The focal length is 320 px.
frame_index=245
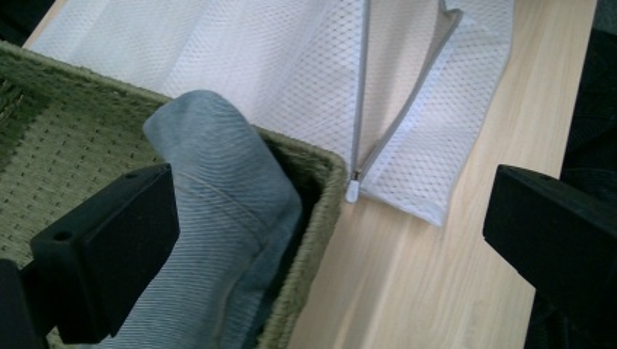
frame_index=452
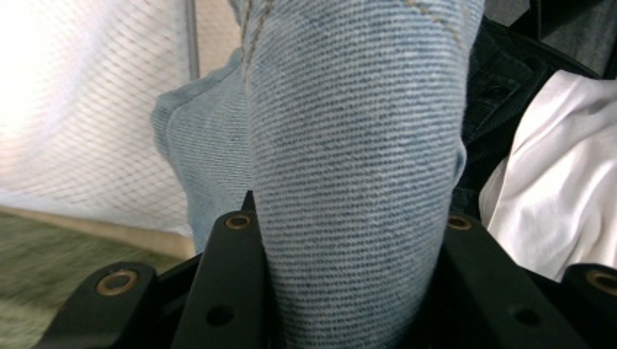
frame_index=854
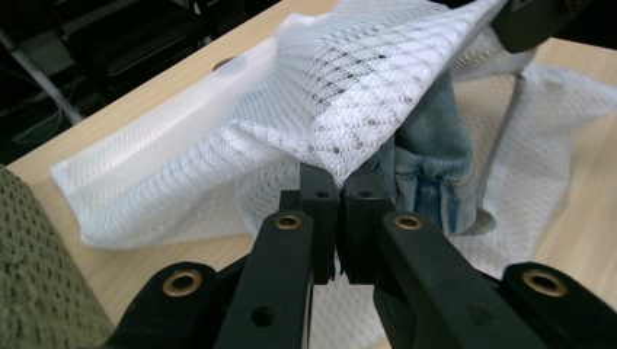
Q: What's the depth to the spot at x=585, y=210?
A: 24.0 cm
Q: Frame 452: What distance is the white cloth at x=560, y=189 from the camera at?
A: 28.4 cm
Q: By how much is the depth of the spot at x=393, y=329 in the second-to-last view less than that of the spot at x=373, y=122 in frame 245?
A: 24.0 cm
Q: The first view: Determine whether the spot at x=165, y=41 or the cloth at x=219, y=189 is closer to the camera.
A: the cloth at x=219, y=189
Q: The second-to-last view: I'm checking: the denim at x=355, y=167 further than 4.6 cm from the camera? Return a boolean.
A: true
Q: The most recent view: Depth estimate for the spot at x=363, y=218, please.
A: 8.1 cm
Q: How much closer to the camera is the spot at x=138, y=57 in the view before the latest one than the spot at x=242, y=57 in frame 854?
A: 18.3 cm
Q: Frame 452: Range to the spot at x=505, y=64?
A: 32.5 cm
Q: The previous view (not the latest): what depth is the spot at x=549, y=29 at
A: 39.0 cm
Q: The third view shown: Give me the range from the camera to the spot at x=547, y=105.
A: 28.4 cm
